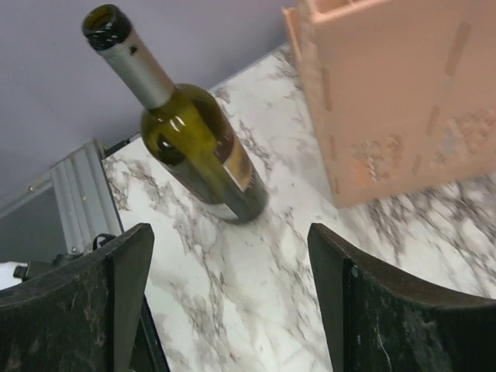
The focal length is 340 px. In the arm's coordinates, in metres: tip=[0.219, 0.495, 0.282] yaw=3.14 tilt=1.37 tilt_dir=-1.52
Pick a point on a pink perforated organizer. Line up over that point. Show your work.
Pink perforated organizer: pixel (436, 77)
Spot straight below the gripper: (304, 312)
Error right in the picture ~ 0.124 m
Error up in the picture ~ 0.114 m
Picture right, in the arm's axes = (cos(yaw), sin(yaw)) = (cos(3.14), sin(3.14)) = (-1.000, 0.002)
Picture up, in the arm's axes = (-sin(yaw), cos(yaw)) = (-0.002, -1.000)
Move = error right * picture right + error up * picture up = 0.124 * (-1.000, 0.002) + 0.114 * (-0.002, -1.000) = (-0.124, -0.114) m
New position = tip + move = (0.219, 0.495) + (-0.124, -0.114) = (0.095, 0.381) m
Distance to move = sqrt((-0.124)**2 + (-0.114)**2) = 0.168 m
Lined up to begin with (within 0.02 m)? 0.168 >= 0.02, so no
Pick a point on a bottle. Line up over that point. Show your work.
Bottle: pixel (192, 142)
Spot straight below the gripper: (304, 312)
Error right in the picture ~ -0.057 m
Error up in the picture ~ 0.108 m
Picture right, in the arm's axes = (cos(yaw), sin(yaw)) = (cos(3.14), sin(3.14)) = (-1.000, 0.002)
Picture up, in the arm's axes = (-sin(yaw), cos(yaw)) = (-0.002, -1.000)
Move = error right * picture right + error up * picture up = -0.057 * (-1.000, 0.002) + 0.108 * (-0.002, -1.000) = (0.057, -0.108) m
New position = tip + move = (0.219, 0.495) + (0.057, -0.108) = (0.276, 0.387) m
Distance to move = sqrt(0.057**2 + (-0.108)**2) = 0.122 m
Lined up to begin with (within 0.02 m)? 0.122 >= 0.02, so no
